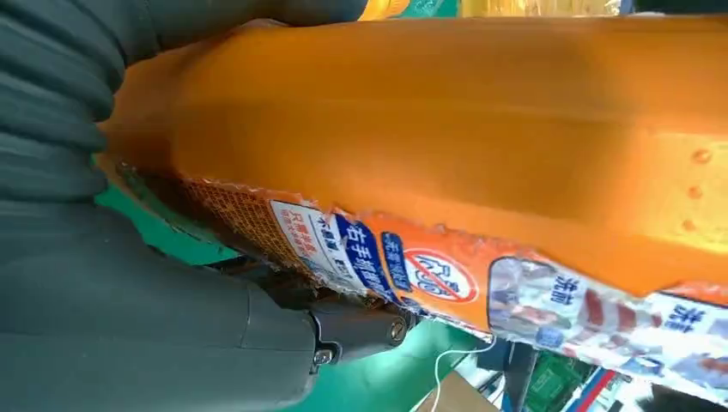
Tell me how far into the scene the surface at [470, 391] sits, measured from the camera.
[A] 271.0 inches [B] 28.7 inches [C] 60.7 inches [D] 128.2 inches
B
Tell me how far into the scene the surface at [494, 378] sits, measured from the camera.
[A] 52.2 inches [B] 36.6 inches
B
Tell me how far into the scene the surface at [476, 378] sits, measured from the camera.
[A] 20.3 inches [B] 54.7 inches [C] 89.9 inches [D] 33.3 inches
D
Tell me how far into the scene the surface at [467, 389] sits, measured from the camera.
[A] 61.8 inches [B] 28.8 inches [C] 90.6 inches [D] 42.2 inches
B
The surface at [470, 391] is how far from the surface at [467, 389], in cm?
0.8 centimetres
